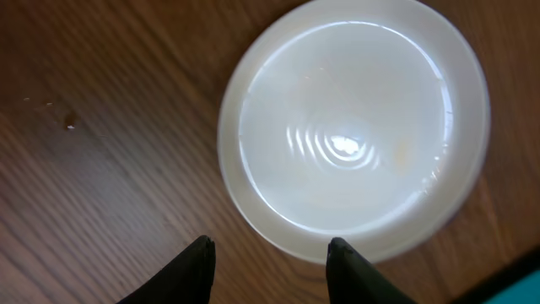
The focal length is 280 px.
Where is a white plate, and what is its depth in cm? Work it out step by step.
Location: (355, 117)
Edges: (219, 131), (488, 131)
Apparent span = 488 - 219 = 269 px
Physical span ≈ 20.5 cm
Depth = focal length × physical span / apparent span = 280 × 20.5 / 269 = 21.3 cm
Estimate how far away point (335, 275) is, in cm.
8.4
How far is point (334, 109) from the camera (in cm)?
19.1
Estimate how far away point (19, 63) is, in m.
0.173
